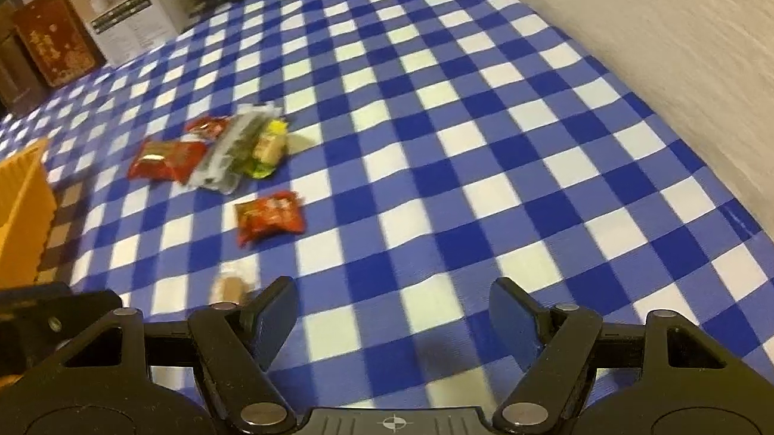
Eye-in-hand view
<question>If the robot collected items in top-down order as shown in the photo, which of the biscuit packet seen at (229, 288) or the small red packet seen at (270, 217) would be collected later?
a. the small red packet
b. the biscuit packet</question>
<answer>b.</answer>
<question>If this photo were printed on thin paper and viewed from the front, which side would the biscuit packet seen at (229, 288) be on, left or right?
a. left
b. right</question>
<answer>a.</answer>
